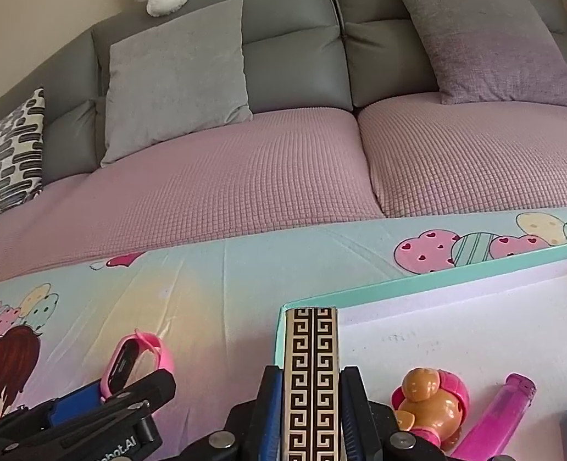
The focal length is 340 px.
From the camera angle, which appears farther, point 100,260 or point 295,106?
point 295,106

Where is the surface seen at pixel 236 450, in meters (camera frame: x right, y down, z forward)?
(-0.013, 0.054, 0.071)

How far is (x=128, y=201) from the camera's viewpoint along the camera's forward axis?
0.525 m

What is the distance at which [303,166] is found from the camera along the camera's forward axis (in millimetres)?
476

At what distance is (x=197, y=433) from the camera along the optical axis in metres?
0.178

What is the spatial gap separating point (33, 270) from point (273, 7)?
0.850m

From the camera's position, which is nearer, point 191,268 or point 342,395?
point 342,395

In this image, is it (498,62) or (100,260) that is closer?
(100,260)

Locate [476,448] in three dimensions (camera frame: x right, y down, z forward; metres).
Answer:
(0.082, 0.090, 0.104)

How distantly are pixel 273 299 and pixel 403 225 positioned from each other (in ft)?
0.458

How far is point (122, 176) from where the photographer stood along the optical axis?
25.37 inches

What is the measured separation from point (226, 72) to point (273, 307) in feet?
2.184

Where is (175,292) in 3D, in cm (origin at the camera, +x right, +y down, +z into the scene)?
(-9.9, 5.4, 29.5)

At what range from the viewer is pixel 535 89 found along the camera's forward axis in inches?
22.20

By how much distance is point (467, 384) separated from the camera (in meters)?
0.159

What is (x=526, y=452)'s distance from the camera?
113 mm

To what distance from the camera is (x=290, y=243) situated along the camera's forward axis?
31.7 cm

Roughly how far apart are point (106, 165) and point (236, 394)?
0.769 meters

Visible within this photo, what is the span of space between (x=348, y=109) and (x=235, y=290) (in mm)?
707

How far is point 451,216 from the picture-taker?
30.0cm

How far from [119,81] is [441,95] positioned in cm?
77.8

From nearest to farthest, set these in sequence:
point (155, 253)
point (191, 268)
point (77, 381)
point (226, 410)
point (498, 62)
point (226, 410), point (77, 381), point (191, 268), point (155, 253), point (498, 62)

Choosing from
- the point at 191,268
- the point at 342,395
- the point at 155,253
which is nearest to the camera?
the point at 342,395
